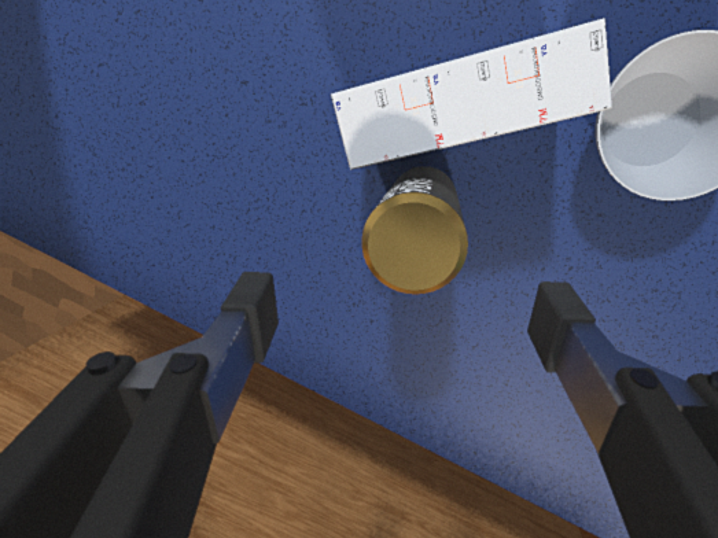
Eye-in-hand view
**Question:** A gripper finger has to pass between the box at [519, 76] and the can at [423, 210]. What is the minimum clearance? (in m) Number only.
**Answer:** 0.015

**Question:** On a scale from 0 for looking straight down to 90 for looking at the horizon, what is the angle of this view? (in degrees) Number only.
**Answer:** 23

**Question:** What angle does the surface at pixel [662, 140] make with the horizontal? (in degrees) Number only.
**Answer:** 0

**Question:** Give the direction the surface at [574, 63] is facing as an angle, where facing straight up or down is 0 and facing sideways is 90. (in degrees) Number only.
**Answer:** 0

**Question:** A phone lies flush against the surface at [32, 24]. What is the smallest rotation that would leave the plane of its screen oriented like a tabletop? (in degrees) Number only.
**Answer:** 0

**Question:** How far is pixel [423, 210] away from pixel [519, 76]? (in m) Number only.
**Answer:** 0.084

